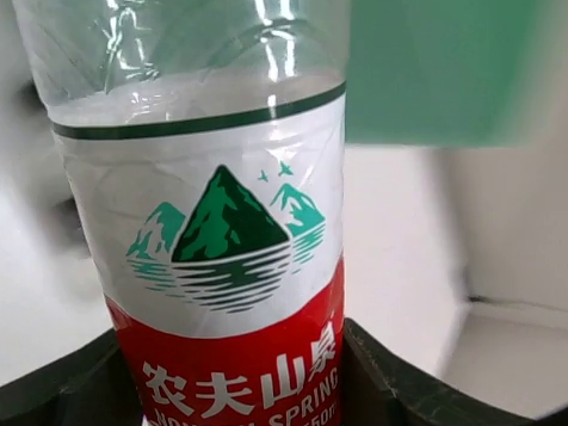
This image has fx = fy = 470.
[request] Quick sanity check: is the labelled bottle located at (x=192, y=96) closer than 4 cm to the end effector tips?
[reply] No.
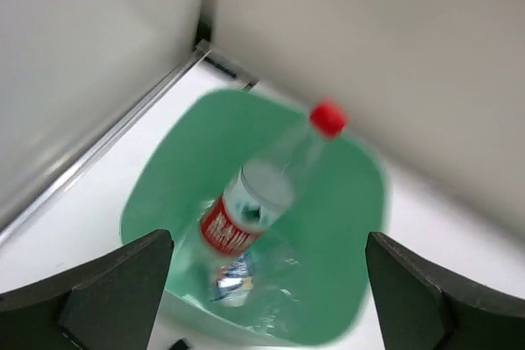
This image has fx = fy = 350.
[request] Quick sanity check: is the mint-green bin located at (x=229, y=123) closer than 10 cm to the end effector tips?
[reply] No.
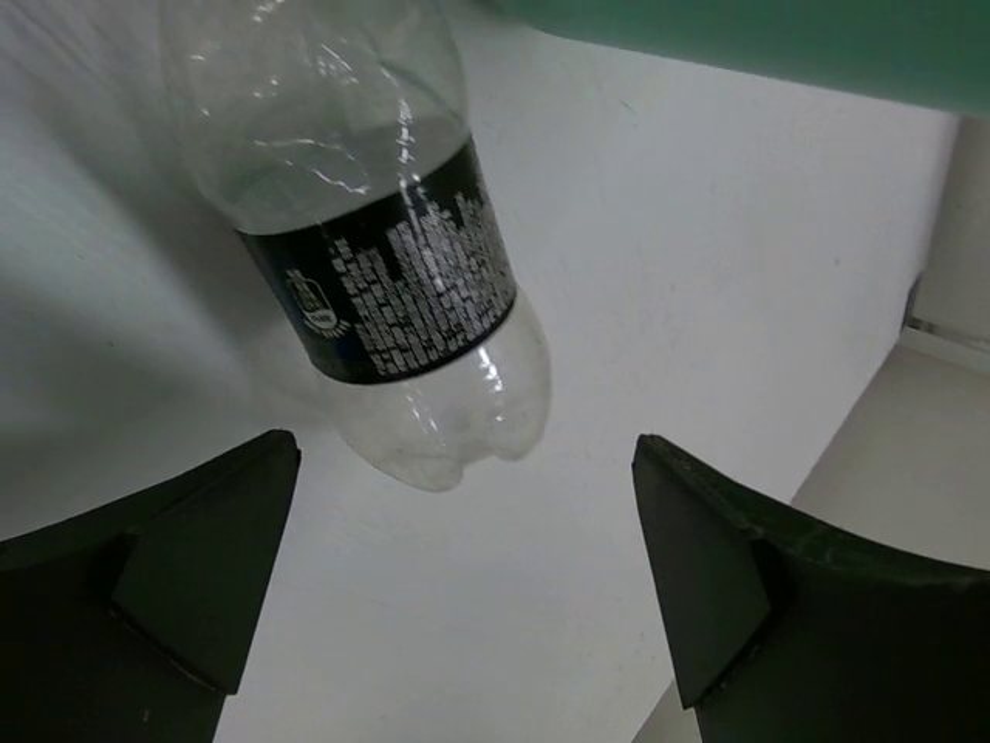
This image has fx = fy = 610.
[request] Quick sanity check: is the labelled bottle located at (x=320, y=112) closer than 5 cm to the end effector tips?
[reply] No.
